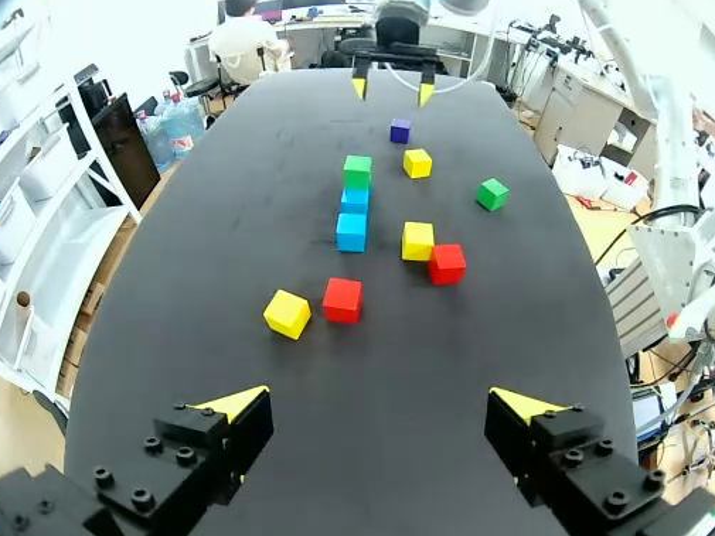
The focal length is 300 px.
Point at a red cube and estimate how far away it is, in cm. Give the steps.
Position in the image: (343, 292)
Edges: (340, 321), (345, 280)
Span in pixels = √((345 - 340)² + (321 - 280)²) = 41 px
Physical span ≈ 3.8 cm
Depth = focal length · physical span / span in pixels = 300 · 3.8 / 41 = 27.8 cm
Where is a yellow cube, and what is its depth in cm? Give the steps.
Position in the image: (286, 313)
Edges: (279, 331), (296, 295)
Span in pixels = √((296 - 279)² + (331 - 295)²) = 40 px
Physical span ≈ 3.6 cm
Depth = focal length · physical span / span in pixels = 300 · 3.6 / 40 = 27.0 cm
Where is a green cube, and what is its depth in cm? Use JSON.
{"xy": [492, 193], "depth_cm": 36.4}
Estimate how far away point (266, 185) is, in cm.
39.0
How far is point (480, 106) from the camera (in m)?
0.59
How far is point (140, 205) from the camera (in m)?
1.46
